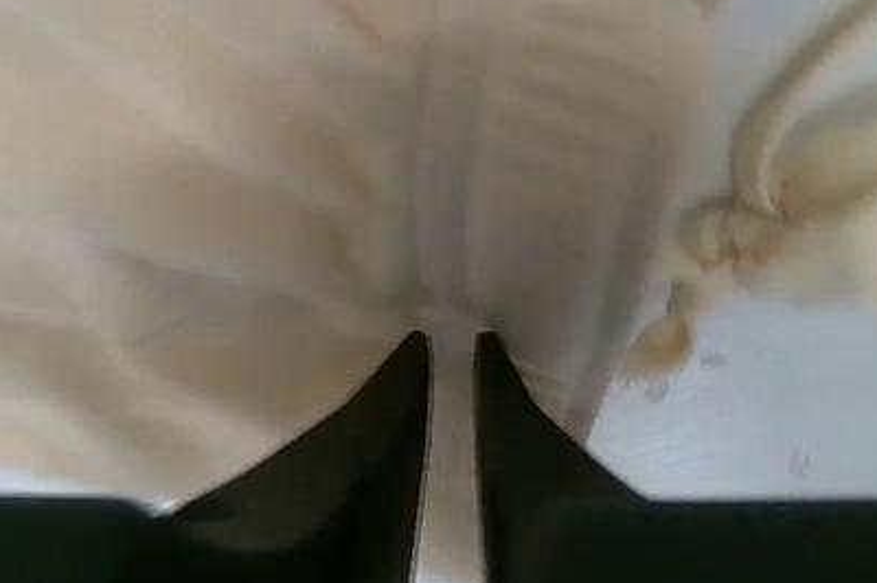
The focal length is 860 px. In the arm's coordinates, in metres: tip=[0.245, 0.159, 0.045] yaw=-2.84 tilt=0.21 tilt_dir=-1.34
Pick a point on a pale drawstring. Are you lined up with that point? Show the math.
Pale drawstring: pixel (869, 213)
Going straight down, the gripper lands at: (451, 350)
Error right in the picture: about 0.073 m
Error up in the picture: about 0.020 m
Picture right, in the arm's axes = (cos(yaw), sin(yaw)) = (cos(-2.84), sin(-2.84)) = (-0.955, -0.297)
Picture up, in the arm's axes = (-sin(yaw), cos(yaw)) = (0.297, -0.955)
Move = error right * picture right + error up * picture up = 0.073 * (-0.955, -0.297) + 0.020 * (0.297, -0.955) = (-0.064, -0.041) m
Target = tip + move = (0.245, 0.159) + (-0.064, -0.041) = (0.181, 0.118) m
Distance to move = sqrt((-0.064)^2 + (-0.041)^2) = 0.076 m
Lined up (within 0.02 m)? 0.076 >= 0.02, so no
